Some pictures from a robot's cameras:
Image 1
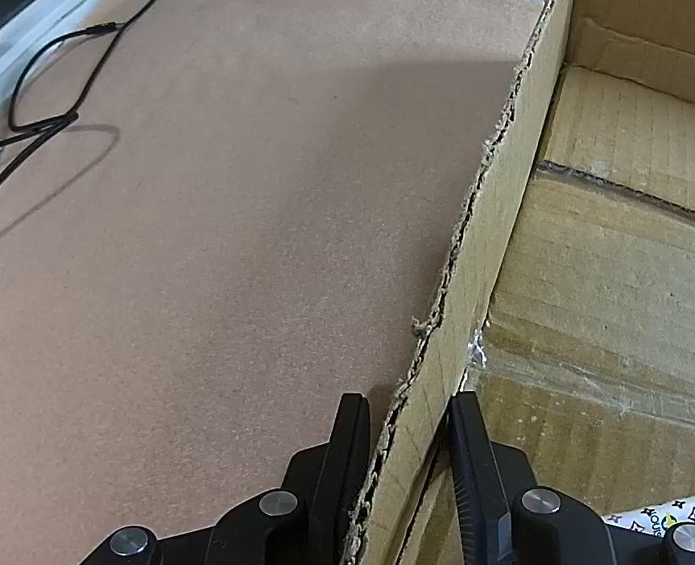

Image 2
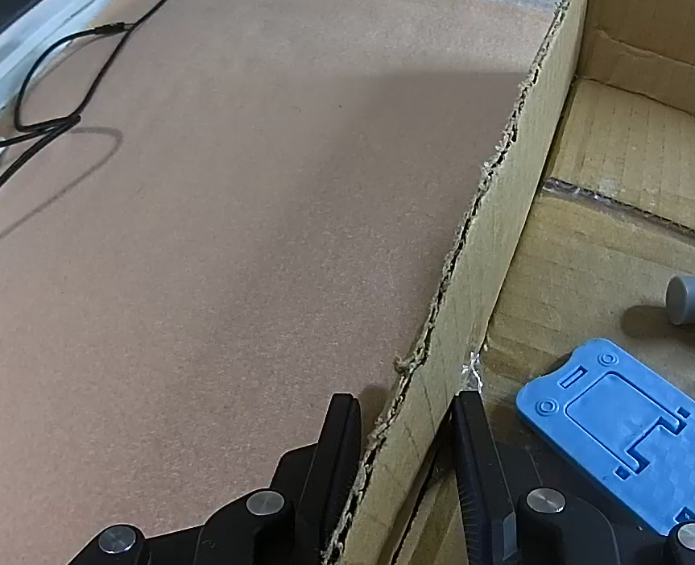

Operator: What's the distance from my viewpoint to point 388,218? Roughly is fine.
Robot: 0.17 m.
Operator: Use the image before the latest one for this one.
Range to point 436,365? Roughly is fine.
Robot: 0.09 m.
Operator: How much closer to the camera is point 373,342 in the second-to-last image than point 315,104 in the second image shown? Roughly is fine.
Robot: 0.06 m.
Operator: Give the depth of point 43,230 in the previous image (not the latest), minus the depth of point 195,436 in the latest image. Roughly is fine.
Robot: 0.06 m.
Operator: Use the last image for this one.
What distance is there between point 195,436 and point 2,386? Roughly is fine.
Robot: 0.09 m.
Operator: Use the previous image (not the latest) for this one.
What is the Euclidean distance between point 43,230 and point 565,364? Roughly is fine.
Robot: 0.22 m.
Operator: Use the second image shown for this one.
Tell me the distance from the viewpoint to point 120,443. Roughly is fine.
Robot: 0.14 m.
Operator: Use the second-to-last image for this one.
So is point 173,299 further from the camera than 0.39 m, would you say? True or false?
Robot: False.
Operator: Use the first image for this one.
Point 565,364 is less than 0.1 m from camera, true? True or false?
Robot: False.
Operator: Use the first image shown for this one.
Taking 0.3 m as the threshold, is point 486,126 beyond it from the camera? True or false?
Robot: False.
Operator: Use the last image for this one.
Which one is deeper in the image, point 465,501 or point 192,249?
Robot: Point 192,249.
